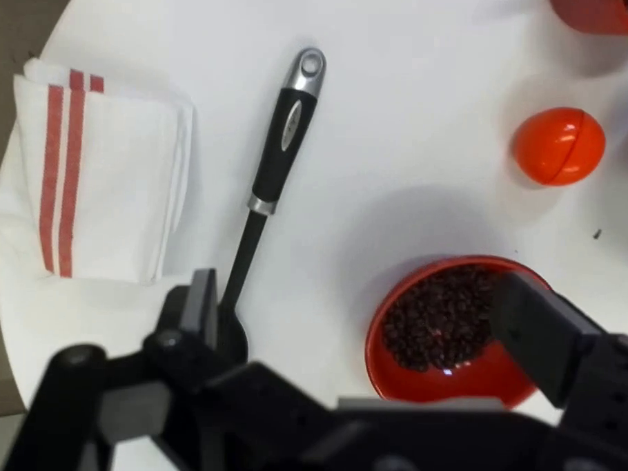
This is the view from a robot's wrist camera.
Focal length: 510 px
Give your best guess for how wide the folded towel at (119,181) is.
14.9 centimetres
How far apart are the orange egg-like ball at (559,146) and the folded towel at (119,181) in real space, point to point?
31.8 centimetres
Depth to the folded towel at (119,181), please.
36.6 centimetres
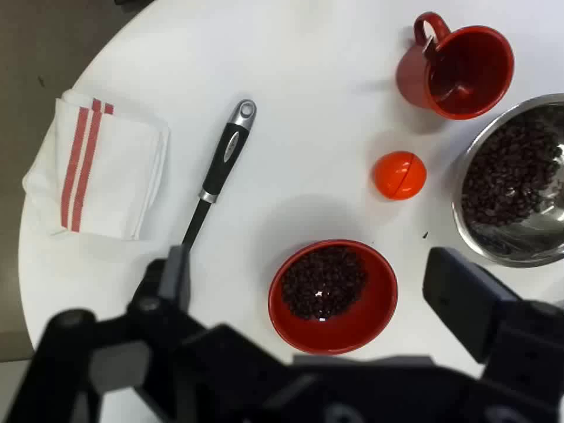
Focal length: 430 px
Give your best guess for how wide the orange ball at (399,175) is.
6.1 centimetres
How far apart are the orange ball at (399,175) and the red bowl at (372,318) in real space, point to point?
20.3 centimetres
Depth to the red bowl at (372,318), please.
58.1 centimetres
